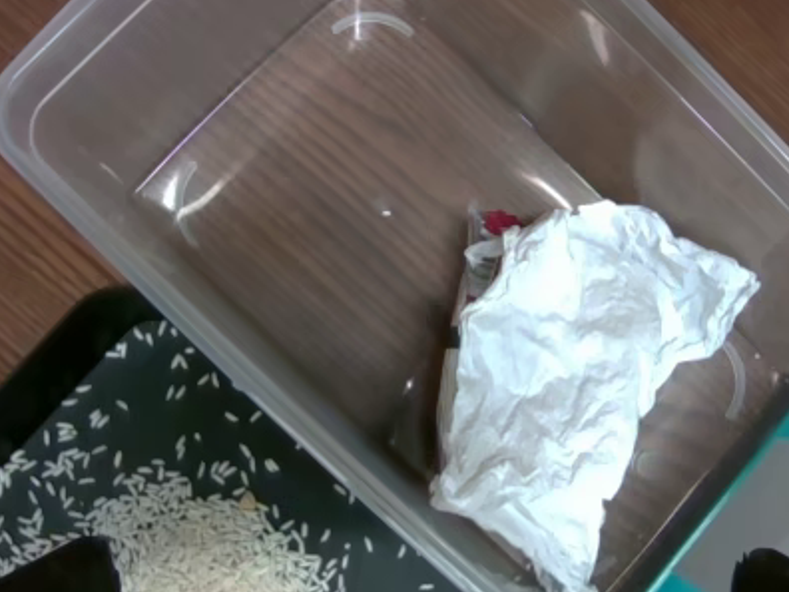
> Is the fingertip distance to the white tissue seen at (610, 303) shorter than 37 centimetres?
Yes
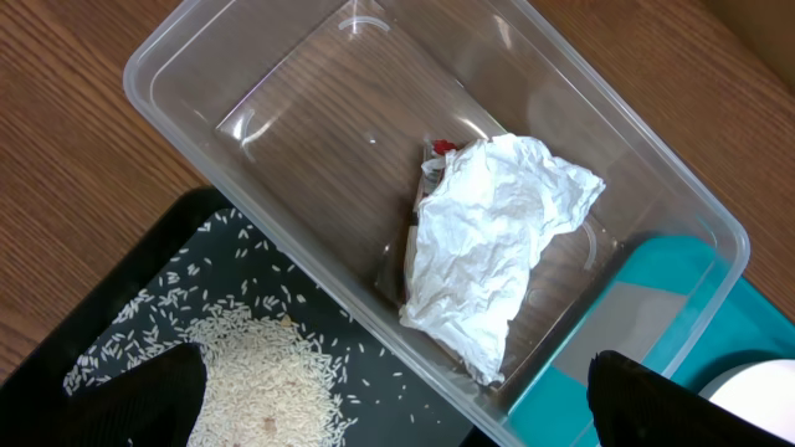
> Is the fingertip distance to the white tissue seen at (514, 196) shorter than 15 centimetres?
No
